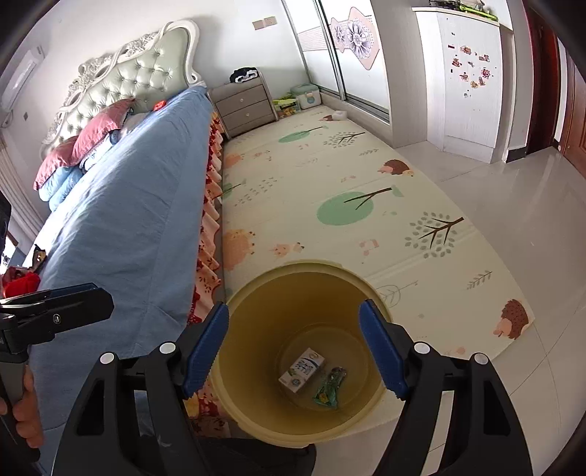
how far away is the milk carton seen at <302, 370> from the camera in this shot 477 mm
Camera distance of point <171, 165>? 581 mm
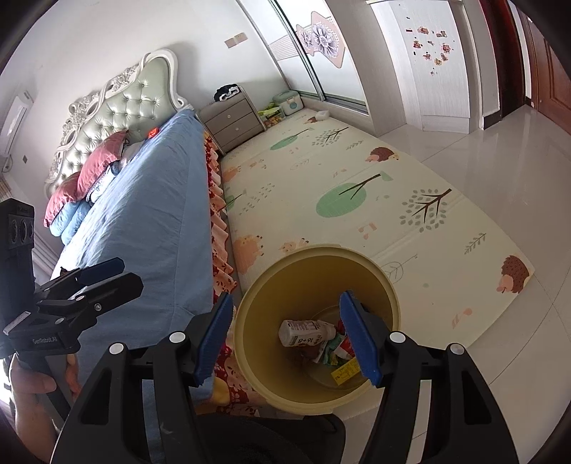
how far away is the blue cover seen at <142, 213> from the camera in this shot 434 mm
Camera distance of the white bottle seen at <306, 332>? 454 mm
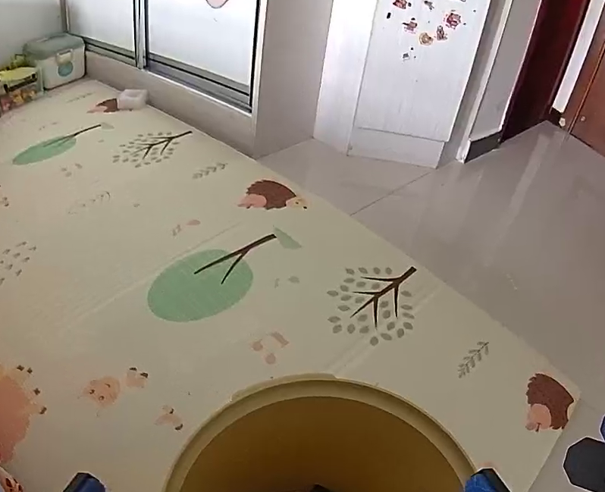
how far away is the patterned play mat seen at <170, 221> from the camera in this shot 996 mm
Camera distance of the yellow bin seen at <321, 388>? 417 mm
